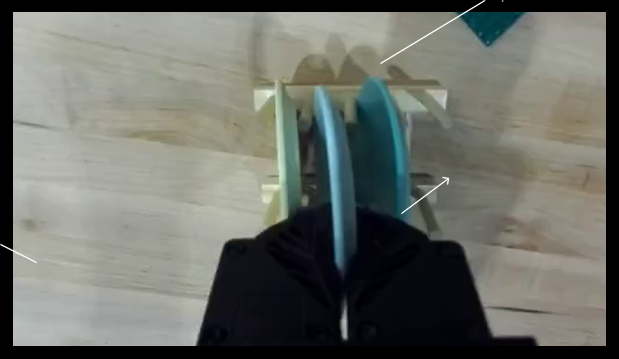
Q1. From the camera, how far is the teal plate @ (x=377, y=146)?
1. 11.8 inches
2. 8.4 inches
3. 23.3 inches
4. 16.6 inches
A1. 2

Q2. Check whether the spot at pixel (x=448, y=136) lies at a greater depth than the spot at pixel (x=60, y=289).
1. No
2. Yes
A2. 1

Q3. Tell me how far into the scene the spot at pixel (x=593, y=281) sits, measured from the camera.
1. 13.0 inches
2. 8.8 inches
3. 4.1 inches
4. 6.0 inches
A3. 1

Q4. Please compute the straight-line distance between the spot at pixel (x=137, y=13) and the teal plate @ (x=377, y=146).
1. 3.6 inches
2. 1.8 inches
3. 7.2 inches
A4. 3

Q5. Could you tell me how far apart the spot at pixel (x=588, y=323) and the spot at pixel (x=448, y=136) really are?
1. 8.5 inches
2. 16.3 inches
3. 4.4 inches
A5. 1

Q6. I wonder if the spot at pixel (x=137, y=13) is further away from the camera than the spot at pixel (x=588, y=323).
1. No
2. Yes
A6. 1

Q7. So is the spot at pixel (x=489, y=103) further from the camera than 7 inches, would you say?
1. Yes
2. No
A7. 1

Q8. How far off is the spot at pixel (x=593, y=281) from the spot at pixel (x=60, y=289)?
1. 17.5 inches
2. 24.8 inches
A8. 1

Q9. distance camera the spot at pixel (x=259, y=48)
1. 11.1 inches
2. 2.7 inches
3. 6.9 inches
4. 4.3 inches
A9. 1

